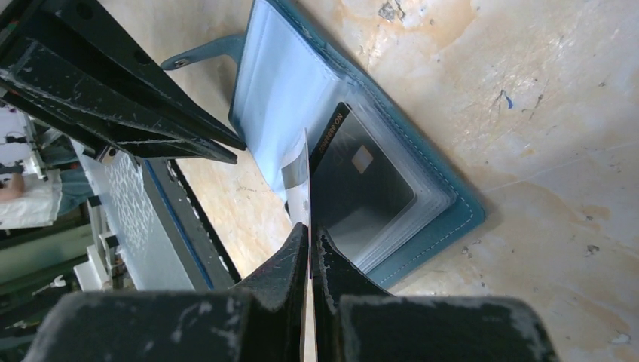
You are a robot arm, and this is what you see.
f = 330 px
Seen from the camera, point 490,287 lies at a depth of 13.0 centimetres.
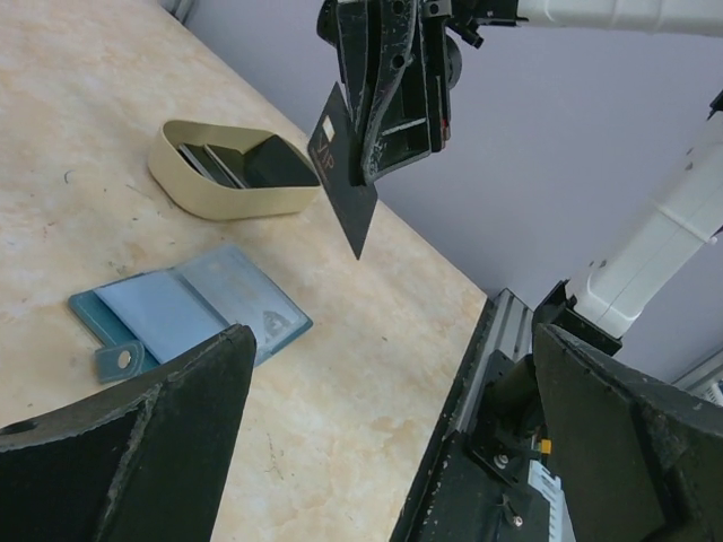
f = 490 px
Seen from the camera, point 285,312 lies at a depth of 40.3 centimetres.
